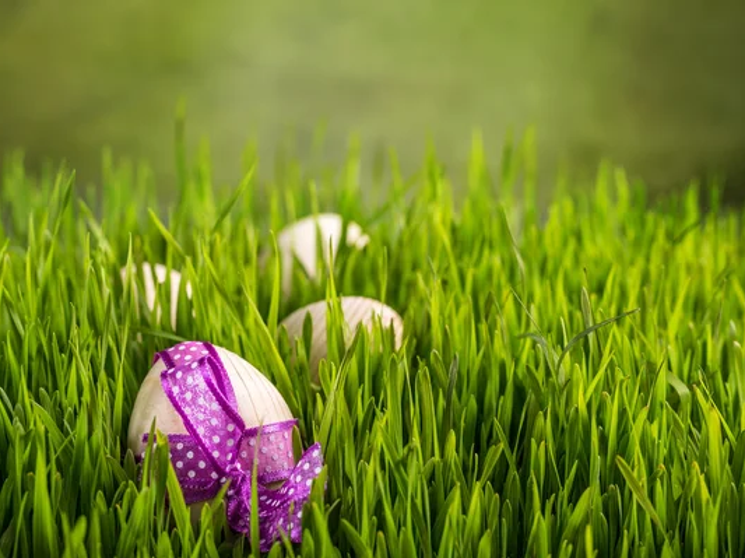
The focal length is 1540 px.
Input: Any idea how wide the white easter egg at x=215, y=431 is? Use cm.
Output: I'd put it at 4.6 cm.
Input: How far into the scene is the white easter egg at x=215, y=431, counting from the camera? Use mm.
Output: It's roughly 412 mm from the lens.
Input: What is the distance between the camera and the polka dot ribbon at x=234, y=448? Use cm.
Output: Its depth is about 41.4 cm.
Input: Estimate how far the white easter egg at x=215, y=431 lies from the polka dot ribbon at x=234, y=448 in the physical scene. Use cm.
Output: Roughly 0.7 cm.
